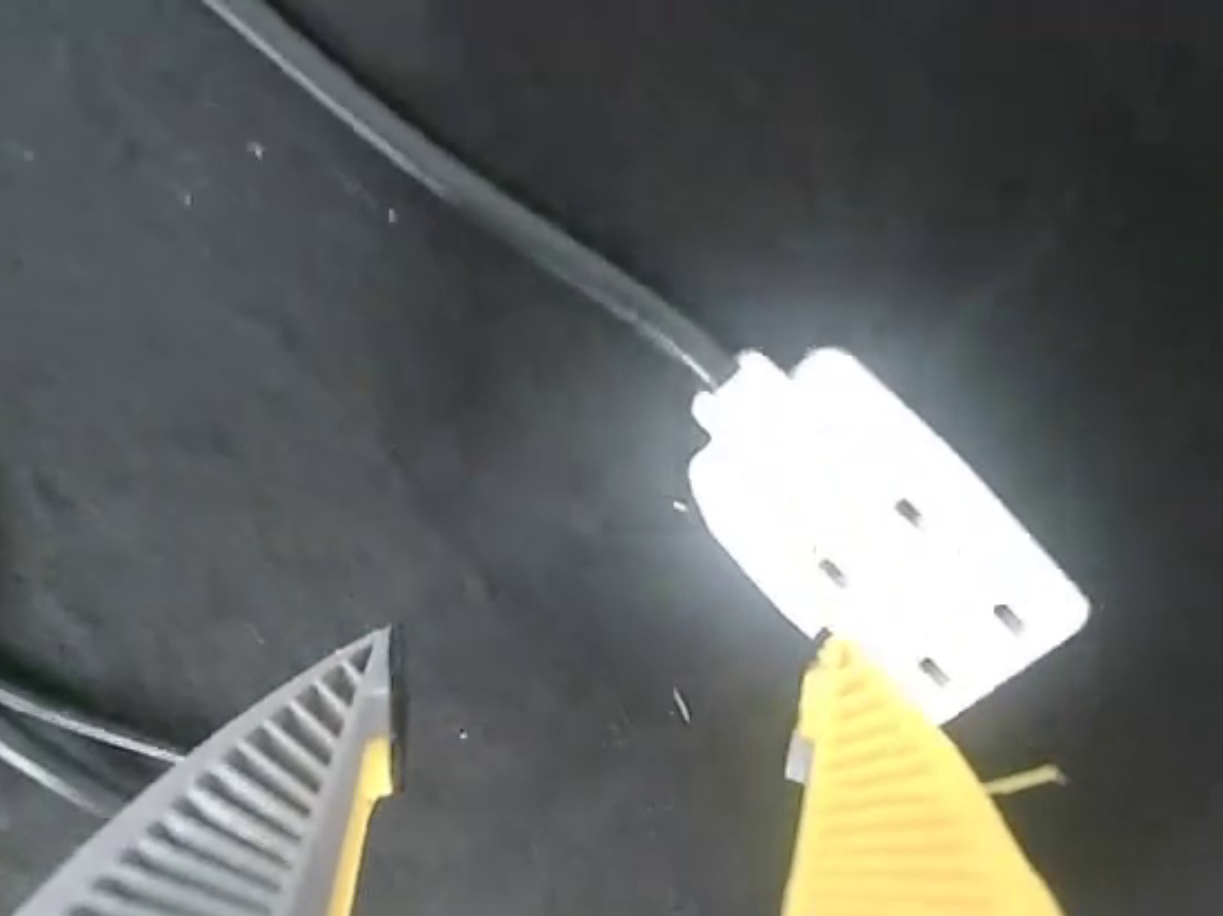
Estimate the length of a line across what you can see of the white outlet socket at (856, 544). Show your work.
Physical size ~ 3.3 cm
Endpoints: (785, 616), (952, 449)
Size in the image = sqrt((952 - 785)**2 + (616 - 449)**2) = 236 px
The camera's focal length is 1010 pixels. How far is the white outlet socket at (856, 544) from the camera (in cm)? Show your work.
Depth = focal length * physical size / size in the image = 1010 * 3.3 / 236 = 14.1 cm
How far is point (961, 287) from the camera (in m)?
0.133
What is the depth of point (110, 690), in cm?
15.5
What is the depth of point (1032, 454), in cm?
14.4
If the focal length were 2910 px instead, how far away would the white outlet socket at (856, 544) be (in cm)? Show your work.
Depth = focal length * physical size / size in the image = 2910 * 3.3 / 236 = 40.7 cm
